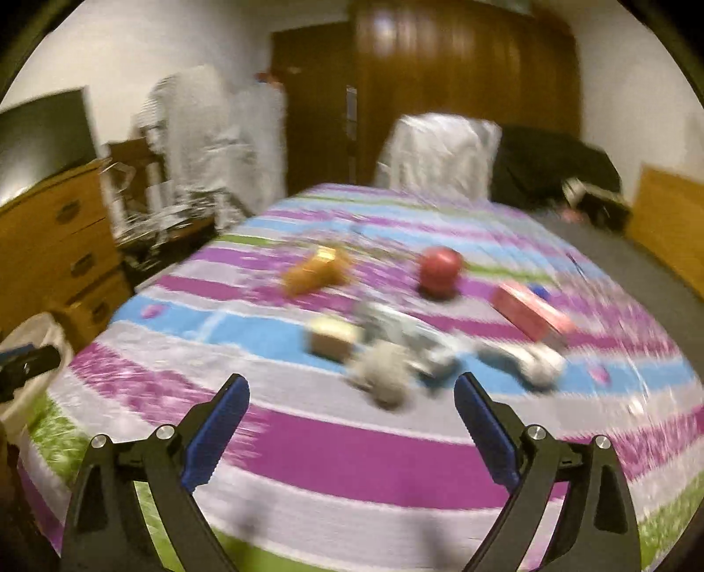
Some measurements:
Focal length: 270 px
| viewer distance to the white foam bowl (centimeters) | not in frame |
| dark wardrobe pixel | (x=462, y=88) |
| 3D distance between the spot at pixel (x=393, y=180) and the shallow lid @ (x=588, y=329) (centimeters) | not in frame |
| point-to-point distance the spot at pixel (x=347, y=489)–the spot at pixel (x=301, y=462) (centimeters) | 4 |
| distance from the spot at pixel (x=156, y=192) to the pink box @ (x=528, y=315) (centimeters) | 159 |
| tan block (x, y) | (x=332, y=337) |
